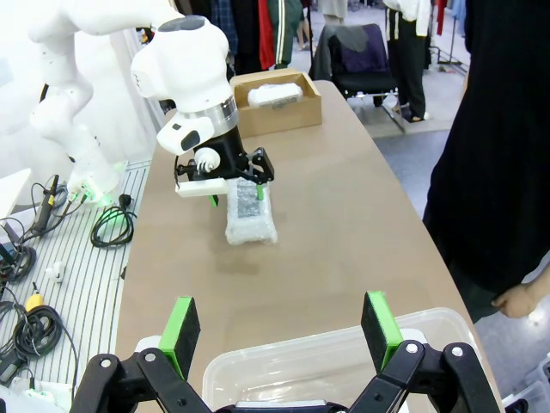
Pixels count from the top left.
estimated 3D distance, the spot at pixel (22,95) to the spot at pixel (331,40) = 2.2 m
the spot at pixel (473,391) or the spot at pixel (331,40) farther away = The spot at pixel (331,40)
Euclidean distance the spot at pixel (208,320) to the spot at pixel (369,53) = 2.4 m
